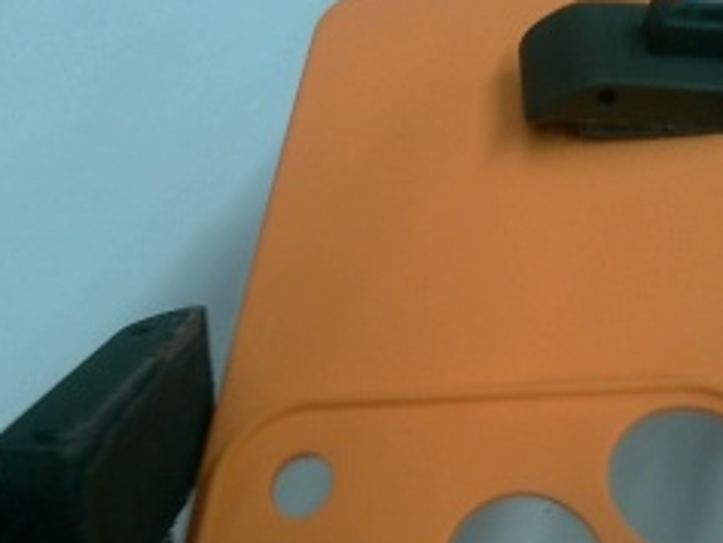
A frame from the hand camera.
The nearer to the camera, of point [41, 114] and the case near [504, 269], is the case near [504, 269].
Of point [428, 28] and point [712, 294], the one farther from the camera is point [428, 28].
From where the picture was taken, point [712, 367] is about 2.9in away.
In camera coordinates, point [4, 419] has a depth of 7.5in.
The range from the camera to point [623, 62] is 3.3in.
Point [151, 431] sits 3.0in from the camera.
